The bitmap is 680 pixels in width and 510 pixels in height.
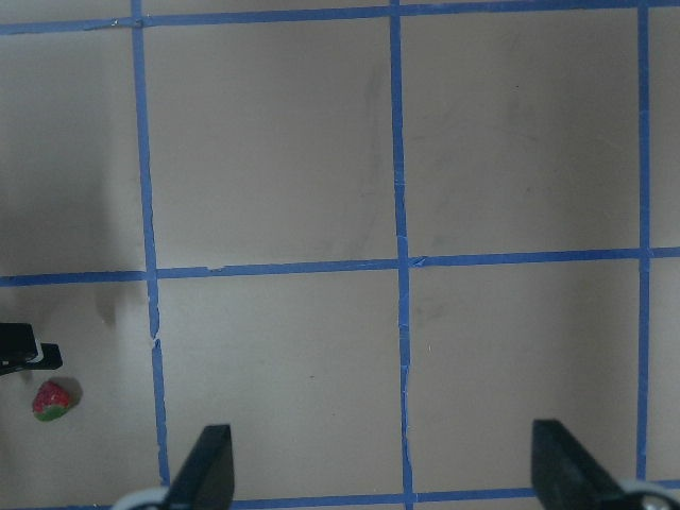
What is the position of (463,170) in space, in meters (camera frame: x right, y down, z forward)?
(0.117, -0.083, 0.473)

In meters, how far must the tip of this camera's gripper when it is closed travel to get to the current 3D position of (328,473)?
0.373

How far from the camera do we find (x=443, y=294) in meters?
0.483

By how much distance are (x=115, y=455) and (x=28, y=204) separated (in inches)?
10.22

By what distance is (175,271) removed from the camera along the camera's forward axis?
0.477m

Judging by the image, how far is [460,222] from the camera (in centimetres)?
47.7

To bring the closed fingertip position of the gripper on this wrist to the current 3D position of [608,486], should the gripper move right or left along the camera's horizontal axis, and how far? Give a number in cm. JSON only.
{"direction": "right", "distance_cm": 4.8}

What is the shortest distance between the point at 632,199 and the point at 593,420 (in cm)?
22.3

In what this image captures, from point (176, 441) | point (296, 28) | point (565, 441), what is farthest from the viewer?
point (176, 441)

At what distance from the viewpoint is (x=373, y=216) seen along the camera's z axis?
47.6 centimetres

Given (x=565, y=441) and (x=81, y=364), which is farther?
(x=81, y=364)

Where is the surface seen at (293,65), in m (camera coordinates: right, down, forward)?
(-0.045, -0.179, 0.463)

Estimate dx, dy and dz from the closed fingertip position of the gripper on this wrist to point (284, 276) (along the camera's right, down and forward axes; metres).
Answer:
(-0.068, -0.038, 0.319)

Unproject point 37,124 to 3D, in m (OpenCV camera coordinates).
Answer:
(-0.287, -0.124, 0.464)

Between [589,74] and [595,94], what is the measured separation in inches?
0.75

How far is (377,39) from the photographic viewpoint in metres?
0.462

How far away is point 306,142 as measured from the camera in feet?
1.538

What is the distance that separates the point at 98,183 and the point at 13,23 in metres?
0.165

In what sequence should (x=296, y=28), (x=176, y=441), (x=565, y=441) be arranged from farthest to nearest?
(x=176, y=441)
(x=296, y=28)
(x=565, y=441)

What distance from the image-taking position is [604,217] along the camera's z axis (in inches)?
18.84

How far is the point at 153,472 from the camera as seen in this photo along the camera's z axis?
19.38 inches

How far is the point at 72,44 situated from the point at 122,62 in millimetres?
49

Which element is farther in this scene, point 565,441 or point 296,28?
point 296,28

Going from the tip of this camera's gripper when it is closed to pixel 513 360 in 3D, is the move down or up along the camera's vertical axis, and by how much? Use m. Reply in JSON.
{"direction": "down", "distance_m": 0.046}

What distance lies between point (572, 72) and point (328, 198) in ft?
0.851

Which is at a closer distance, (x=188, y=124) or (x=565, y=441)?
(x=565, y=441)

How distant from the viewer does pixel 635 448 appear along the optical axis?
1.633ft
